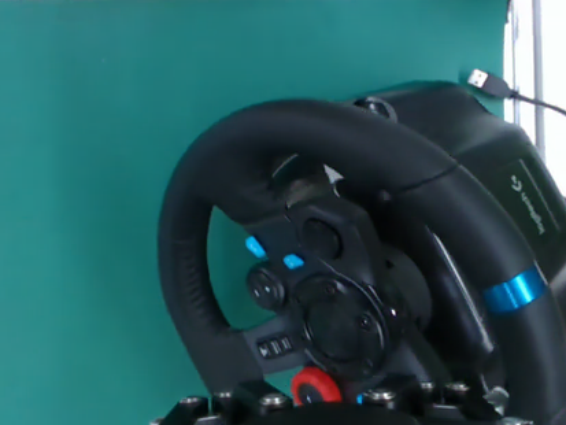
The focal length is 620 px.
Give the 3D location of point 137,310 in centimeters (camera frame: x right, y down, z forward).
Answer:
(-12.2, 8.3, 53.3)

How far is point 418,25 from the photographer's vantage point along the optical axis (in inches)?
20.71

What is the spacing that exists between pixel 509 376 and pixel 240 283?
29.3 centimetres

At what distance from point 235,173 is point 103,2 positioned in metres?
0.271

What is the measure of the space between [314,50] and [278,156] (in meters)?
0.229

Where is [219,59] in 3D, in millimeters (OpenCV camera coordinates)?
(-53, -129, 533)

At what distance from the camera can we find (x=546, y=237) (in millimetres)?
438

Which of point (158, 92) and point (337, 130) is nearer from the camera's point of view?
point (337, 130)

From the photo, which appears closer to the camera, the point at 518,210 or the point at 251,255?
the point at 518,210

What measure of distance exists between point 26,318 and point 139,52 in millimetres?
241

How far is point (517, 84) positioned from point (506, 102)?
0.018m

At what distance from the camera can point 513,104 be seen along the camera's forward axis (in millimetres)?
529

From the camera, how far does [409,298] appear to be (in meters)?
0.363

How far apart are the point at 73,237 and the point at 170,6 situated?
0.691ft

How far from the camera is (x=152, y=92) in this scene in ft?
1.755

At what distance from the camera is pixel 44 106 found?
53.8 cm

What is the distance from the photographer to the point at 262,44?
1.745 feet

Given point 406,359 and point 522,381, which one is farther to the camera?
point 406,359

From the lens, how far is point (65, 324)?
0.535 meters

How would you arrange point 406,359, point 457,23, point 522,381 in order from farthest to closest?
point 457,23 > point 406,359 > point 522,381

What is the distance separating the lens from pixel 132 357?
1.748 ft

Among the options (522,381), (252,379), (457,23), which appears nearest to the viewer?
(522,381)

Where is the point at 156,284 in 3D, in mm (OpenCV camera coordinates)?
(-106, 61, 533)
